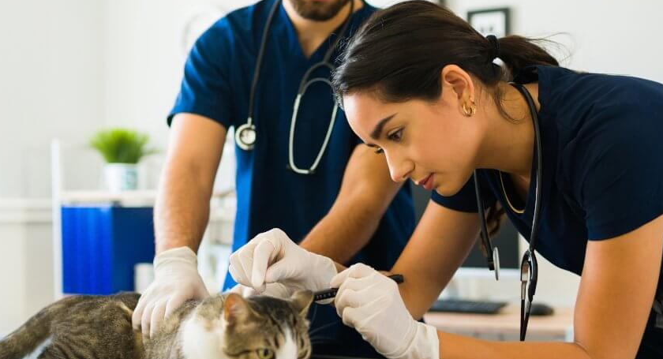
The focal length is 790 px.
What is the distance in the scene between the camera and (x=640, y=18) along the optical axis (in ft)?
9.56

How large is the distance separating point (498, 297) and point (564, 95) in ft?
7.12

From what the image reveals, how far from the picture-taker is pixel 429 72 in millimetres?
1078

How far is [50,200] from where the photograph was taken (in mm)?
3727

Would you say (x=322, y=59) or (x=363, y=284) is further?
(x=322, y=59)

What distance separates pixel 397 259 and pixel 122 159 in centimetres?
239

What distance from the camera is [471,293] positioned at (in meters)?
3.21

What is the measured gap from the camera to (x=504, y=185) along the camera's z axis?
1.30 metres

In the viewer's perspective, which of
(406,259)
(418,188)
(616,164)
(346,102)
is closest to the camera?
(616,164)

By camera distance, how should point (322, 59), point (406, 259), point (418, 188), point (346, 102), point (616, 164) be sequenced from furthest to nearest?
point (418, 188), point (322, 59), point (406, 259), point (346, 102), point (616, 164)

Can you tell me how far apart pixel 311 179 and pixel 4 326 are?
2428mm

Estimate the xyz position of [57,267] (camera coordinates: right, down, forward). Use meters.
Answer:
(-1.21, 0.39, 3.48)

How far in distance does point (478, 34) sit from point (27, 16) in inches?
120

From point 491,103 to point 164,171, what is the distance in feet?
2.46

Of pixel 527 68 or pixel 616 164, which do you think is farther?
pixel 527 68

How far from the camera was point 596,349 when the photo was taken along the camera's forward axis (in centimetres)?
99

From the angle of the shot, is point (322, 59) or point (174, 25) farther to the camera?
point (174, 25)

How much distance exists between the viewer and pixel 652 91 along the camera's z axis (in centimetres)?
105

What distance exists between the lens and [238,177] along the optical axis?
1710 millimetres

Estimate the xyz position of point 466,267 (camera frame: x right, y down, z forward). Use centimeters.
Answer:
(50, 33, 293)

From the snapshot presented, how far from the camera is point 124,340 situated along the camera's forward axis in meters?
1.19

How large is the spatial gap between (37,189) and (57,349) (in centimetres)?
265

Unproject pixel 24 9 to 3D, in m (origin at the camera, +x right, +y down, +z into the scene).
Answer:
(-1.43, -0.79, 3.67)
